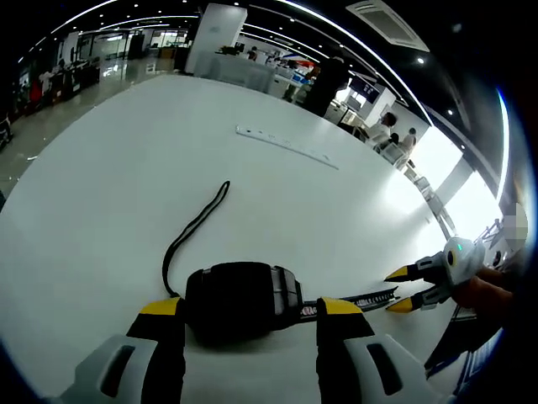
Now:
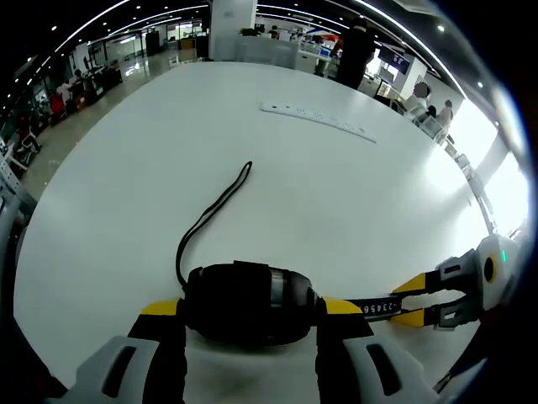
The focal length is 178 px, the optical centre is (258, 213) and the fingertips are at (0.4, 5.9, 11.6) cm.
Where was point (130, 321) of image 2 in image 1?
[121, 325]
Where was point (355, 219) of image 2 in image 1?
[321, 235]
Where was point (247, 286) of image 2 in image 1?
[249, 283]
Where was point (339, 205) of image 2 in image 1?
[306, 224]
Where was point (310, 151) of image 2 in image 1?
[280, 176]
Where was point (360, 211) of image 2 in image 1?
[325, 229]
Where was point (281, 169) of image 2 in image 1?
[255, 190]
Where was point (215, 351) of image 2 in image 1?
[209, 352]
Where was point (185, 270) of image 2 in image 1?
[171, 279]
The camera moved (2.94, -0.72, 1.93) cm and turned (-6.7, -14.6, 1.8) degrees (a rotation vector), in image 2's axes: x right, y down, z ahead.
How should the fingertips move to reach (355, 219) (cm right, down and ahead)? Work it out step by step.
Same point in image 1: (321, 235)
Lens distortion: too large to triangulate
Depth ≈ 21.2 cm
Right of the camera ≈ 12.8 cm
Down from the camera ≈ 0.8 cm
From the fingertips = (right, down, depth) - fingertips = (12.8, 0.8, 21.2) - (0.4, 5.9, 11.6) = (12.4, -5.1, 9.6) cm
Between the fingers? no
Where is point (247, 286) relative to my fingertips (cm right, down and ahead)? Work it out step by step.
Same point in image 1: (249, 283)
Lens distortion: small
Without the rotation = (249, 283) rotated by (6.7, 14.6, -1.8) degrees = (296, 261)
Disparity in x = 296 - 247 = 49 px
Pixels from centre = 296 - 258 = 38 px
Depth = (focal length * move right - pixels from centre * move ahead) / disparity = (178 * 2.94 - 38 * 1.93) / 49 = (523.32 - 73.34) / 49 = 449.98 / 49 = 9.2 cm
Right of the camera ≈ -0.6 cm
Down from the camera ≈ 4.0 cm
From the fingertips = (right, down, depth) - fingertips = (-0.6, 4.0, 9.2) - (0.4, 5.9, 11.6) = (-1.0, -1.9, -2.4) cm
Between the fingers? no
